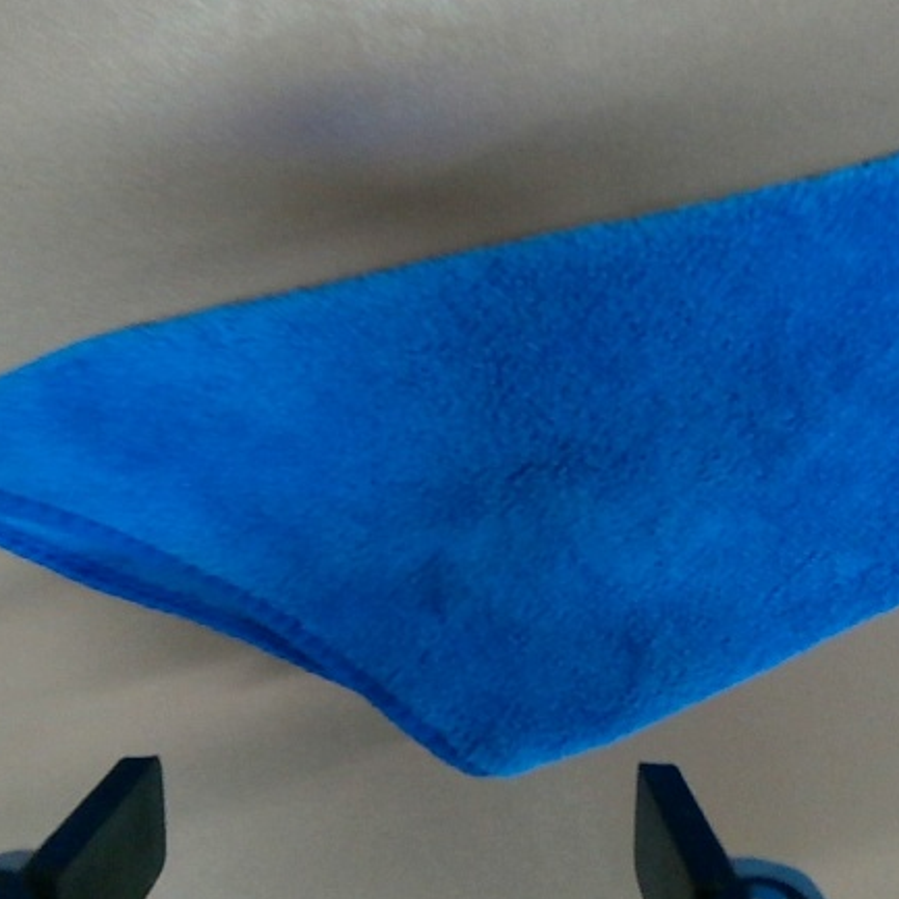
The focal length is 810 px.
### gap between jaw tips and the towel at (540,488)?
6.6 centimeters

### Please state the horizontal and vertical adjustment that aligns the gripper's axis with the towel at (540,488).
2.8 centimeters right; 5.8 centimeters up

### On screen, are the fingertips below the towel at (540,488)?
yes

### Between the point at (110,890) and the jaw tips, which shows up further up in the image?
the jaw tips

